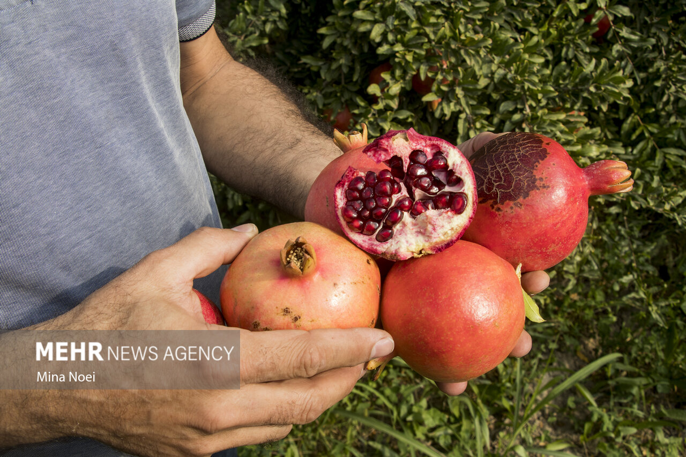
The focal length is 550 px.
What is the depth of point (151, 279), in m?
0.268
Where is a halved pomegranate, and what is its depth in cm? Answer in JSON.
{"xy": [407, 197], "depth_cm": 29.6}
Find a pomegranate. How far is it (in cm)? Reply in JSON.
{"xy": [536, 197], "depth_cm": 30.2}
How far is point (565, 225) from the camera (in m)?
0.307
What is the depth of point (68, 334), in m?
0.265
